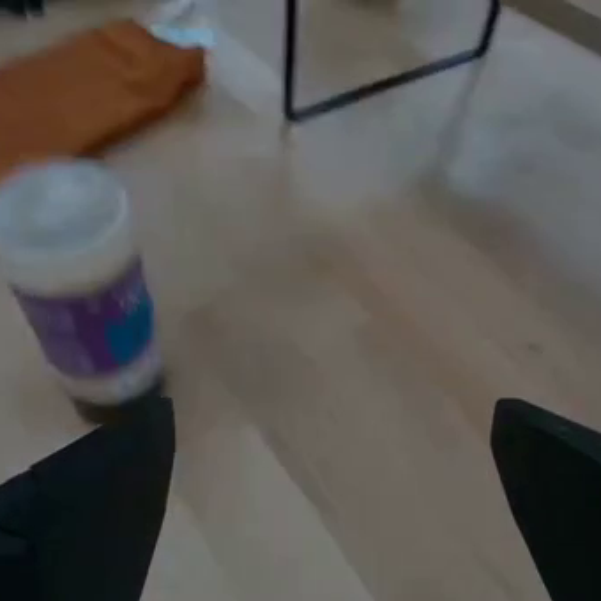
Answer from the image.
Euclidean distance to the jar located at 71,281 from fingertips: 4.4 inches
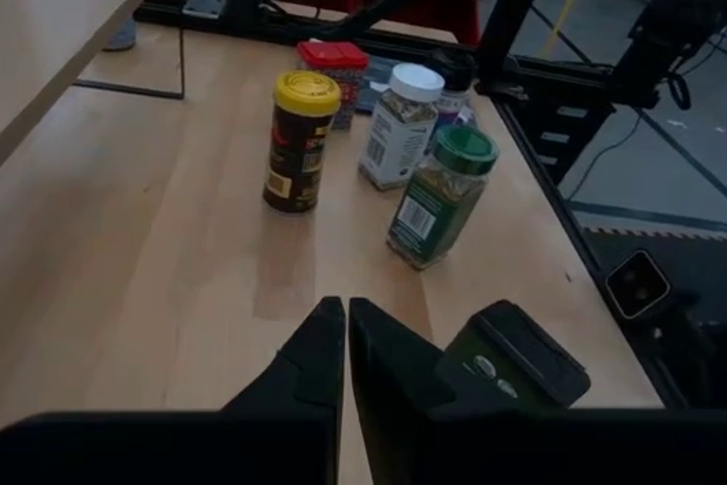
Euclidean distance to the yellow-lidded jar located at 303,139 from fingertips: 9.6 inches
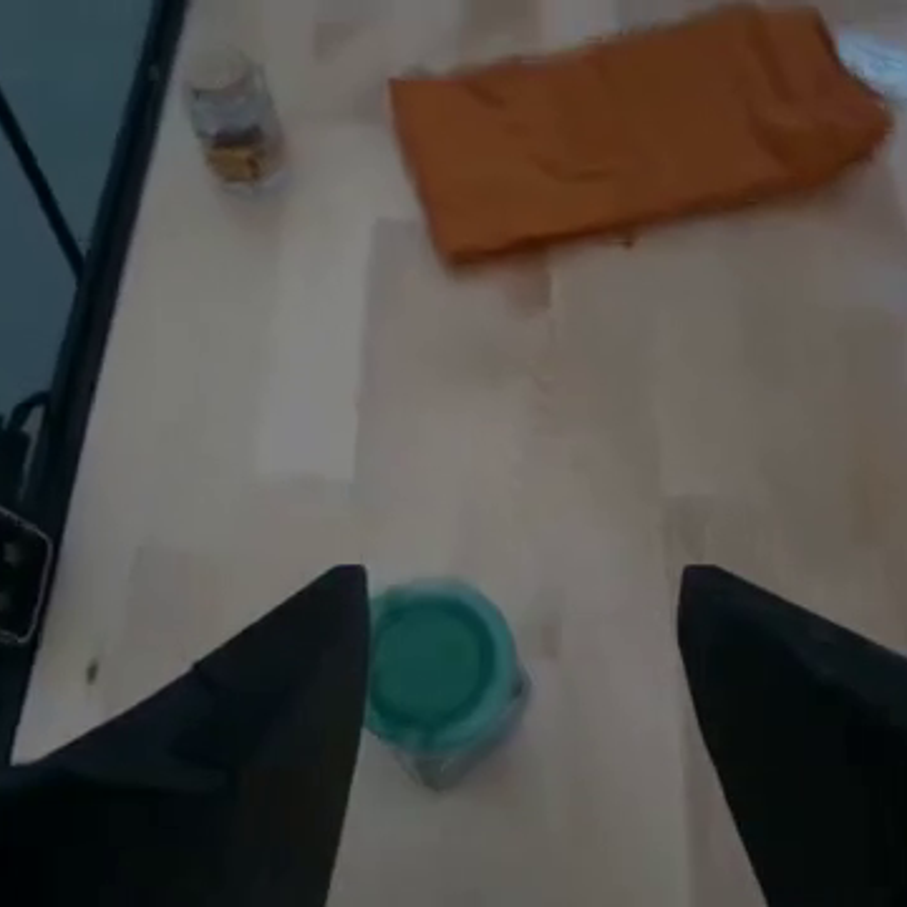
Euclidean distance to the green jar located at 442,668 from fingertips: 4.0 inches
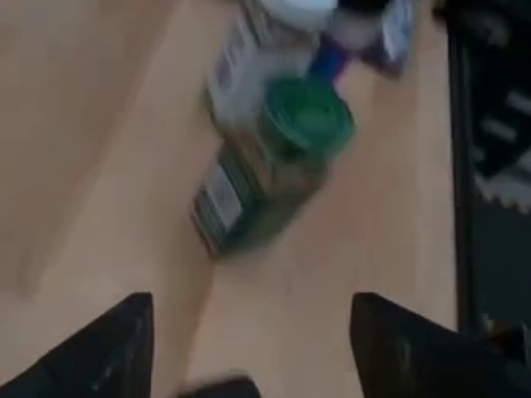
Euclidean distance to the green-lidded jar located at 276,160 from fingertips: 5.3 inches
